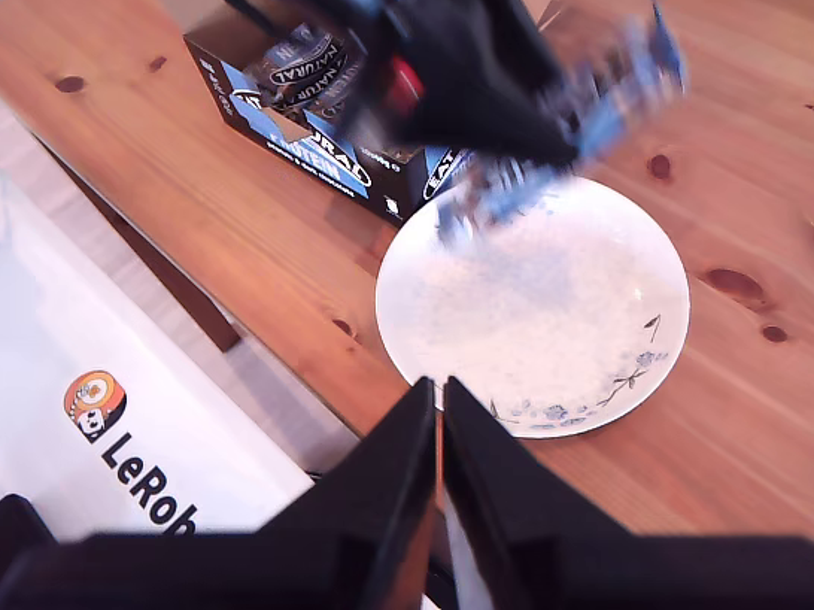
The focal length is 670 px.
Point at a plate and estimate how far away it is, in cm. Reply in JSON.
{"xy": [558, 312], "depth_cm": 44.5}
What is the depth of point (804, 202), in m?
0.483
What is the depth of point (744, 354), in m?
0.425
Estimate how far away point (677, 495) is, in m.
0.382
